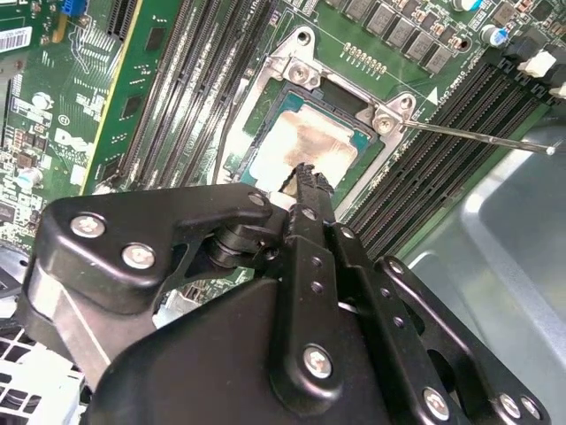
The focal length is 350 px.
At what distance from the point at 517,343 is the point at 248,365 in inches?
5.04

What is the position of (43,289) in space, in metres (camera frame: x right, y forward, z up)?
(-0.046, 0.068, -0.015)

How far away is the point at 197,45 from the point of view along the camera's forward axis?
148 millimetres

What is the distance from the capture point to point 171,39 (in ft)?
0.474

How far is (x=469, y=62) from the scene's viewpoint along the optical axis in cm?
15.4

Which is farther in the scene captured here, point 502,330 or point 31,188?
point 31,188

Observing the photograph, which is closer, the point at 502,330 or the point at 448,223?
the point at 502,330

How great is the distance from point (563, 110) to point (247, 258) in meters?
0.162

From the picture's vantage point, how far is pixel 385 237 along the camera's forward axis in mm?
205

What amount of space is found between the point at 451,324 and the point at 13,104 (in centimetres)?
20.5

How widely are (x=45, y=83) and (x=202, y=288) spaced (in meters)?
0.142

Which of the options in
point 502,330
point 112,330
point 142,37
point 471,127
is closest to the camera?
point 112,330

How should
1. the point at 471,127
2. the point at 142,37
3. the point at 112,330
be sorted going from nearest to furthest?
the point at 112,330, the point at 142,37, the point at 471,127

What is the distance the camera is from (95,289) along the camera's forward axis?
0.211 ft

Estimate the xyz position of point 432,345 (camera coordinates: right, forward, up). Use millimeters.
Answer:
(44, 101, -39)

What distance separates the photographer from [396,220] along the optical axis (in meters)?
0.198

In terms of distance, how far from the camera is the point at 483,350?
9.7 centimetres

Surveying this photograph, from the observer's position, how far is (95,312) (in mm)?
64

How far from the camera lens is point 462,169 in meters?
0.181

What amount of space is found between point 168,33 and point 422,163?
13.3 centimetres

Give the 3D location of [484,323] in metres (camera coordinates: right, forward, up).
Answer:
(0.090, 0.154, -0.050)

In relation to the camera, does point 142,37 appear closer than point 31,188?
Yes

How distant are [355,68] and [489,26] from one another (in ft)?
0.186
